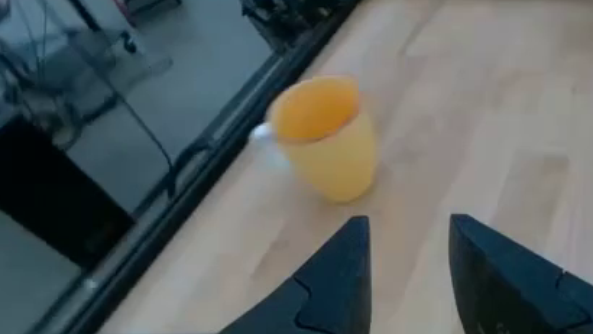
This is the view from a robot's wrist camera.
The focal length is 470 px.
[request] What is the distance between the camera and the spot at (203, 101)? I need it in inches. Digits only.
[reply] 94.4
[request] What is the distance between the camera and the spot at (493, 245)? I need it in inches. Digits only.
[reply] 3.3
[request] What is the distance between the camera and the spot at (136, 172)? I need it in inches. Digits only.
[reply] 87.1
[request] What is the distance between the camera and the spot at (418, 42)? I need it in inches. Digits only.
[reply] 23.3
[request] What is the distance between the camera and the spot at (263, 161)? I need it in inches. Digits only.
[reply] 21.4
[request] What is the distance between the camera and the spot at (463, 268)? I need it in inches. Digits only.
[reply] 3.5
